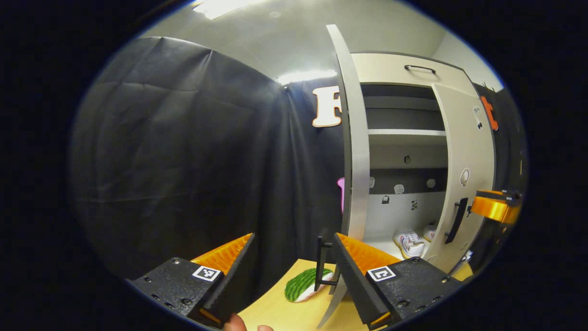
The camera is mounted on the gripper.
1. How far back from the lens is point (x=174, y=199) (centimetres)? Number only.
33.2
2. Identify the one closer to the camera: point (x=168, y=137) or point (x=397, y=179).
point (x=168, y=137)
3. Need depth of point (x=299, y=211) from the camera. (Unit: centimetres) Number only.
91.6
